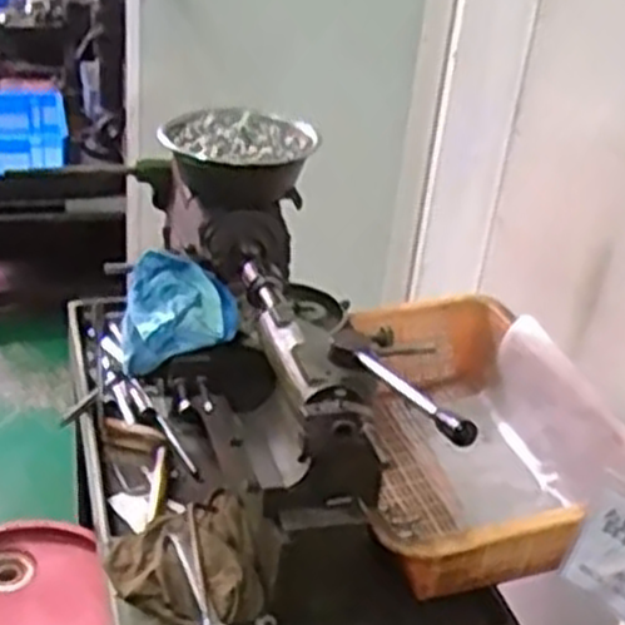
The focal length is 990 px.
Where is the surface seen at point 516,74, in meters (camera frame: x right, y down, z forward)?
(0.273, -0.319, 1.419)

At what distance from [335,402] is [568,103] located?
26.70 inches

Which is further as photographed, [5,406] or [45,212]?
[45,212]

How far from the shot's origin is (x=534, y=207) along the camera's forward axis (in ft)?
4.635

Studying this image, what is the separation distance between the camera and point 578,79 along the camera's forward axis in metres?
1.303

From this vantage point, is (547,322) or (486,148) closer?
(547,322)

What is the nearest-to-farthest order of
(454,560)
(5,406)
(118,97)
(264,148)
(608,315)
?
(454,560), (264,148), (608,315), (5,406), (118,97)

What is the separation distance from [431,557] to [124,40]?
195.5 cm

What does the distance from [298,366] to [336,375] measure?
41 millimetres

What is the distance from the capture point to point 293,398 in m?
0.882

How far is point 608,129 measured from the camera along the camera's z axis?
1268 millimetres

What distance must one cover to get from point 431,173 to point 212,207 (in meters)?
0.692

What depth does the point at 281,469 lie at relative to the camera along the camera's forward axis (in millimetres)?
875

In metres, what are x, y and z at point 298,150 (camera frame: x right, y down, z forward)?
(-0.017, -0.174, 1.111)

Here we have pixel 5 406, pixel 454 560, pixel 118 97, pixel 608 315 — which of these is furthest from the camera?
pixel 118 97

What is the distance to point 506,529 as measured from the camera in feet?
2.906

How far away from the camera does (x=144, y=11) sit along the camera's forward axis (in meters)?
2.349

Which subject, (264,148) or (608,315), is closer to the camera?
(264,148)

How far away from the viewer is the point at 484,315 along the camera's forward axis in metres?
1.252

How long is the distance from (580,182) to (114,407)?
656 millimetres

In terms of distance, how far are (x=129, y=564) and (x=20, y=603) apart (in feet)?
1.887

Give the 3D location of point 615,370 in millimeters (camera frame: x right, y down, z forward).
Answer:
(367, 73, 1247)

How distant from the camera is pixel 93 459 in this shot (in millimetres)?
1097
